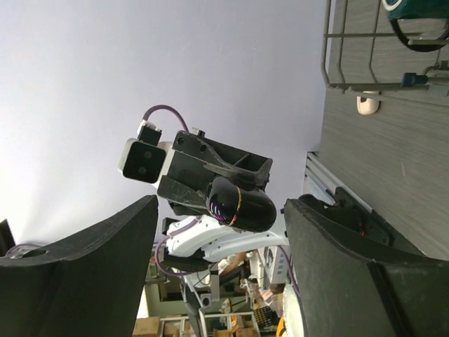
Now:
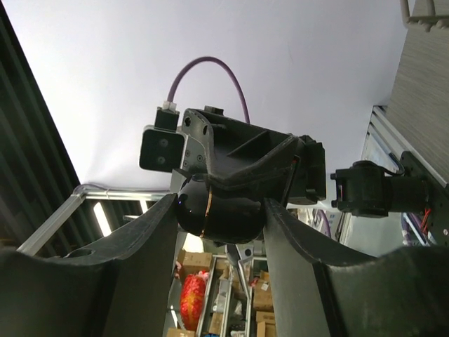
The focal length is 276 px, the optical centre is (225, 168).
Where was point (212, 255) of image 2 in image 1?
[159, 319]
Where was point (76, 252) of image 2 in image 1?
on the gripper
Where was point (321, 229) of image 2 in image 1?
[274, 270]
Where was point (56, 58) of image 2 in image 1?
[1, 110]
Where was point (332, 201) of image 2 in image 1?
[286, 234]
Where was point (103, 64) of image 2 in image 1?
[55, 117]
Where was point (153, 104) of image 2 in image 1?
[106, 155]
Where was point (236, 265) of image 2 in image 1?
[196, 314]
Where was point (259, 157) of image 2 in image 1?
moved
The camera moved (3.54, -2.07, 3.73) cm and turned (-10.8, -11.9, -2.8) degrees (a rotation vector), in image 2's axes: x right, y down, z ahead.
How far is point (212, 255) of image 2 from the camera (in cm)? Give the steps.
In image 1: (159, 319)
Lens distortion: small
Corrected for the turn = (159, 319) rotated by (10.8, 11.9, 2.8) degrees = (215, 252)
Shift in x = 215 − 212 = 3 px, too small to triangulate
Depth by eye ≈ 423.1 cm
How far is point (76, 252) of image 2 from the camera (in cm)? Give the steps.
In image 1: it moves with the camera, so can't triangulate
Depth by eye ≈ 7.1 cm
